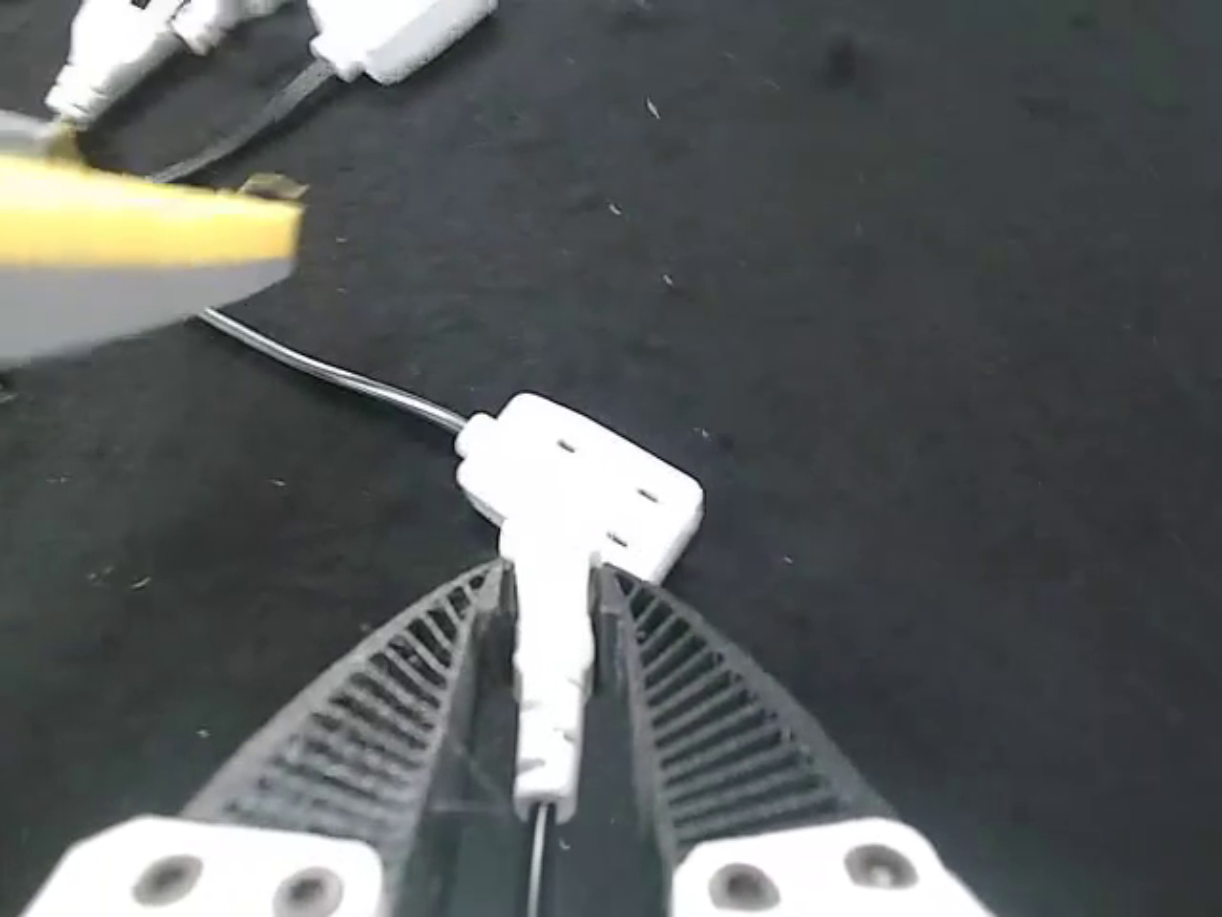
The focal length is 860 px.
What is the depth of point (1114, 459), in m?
0.205
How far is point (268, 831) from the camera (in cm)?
7.5
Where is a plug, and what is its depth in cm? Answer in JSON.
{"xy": [537, 459], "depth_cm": 18.9}
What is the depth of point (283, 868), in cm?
7.1
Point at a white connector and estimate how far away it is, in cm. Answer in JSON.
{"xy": [379, 39], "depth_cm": 24.2}
